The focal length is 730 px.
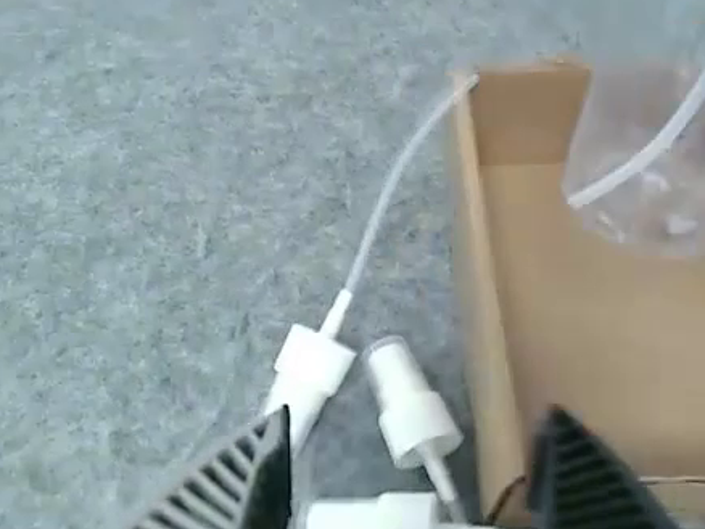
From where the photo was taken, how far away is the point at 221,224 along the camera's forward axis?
33.9 cm

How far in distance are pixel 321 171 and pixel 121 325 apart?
0.383 feet

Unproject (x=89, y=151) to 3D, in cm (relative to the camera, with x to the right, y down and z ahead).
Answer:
(-13.0, -5.5, 37.1)

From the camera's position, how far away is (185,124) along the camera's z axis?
0.378 meters

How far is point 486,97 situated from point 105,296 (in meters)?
0.183

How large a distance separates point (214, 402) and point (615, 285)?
0.166 m

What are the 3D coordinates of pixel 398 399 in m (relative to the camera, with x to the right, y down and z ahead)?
(0.016, 0.046, 0.245)

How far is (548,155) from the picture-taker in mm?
322

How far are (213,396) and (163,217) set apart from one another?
0.098 metres

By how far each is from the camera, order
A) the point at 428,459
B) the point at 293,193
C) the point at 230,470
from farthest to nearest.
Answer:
the point at 293,193
the point at 428,459
the point at 230,470

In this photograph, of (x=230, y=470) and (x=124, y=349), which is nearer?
(x=230, y=470)

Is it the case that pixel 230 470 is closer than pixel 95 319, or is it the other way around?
pixel 230 470

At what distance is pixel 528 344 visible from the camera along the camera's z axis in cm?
27.5

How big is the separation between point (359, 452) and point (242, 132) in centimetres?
18.5

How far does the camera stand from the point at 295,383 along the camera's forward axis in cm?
26.3

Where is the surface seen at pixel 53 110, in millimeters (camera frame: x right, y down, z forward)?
(-154, -79, 388)

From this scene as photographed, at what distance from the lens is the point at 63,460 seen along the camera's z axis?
10.90 inches

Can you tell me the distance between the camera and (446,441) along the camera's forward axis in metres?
0.237

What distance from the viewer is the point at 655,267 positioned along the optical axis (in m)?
0.290

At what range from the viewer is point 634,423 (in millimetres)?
254

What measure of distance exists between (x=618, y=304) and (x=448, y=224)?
0.256 feet

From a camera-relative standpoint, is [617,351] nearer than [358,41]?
Yes

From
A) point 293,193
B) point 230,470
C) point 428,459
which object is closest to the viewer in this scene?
point 230,470
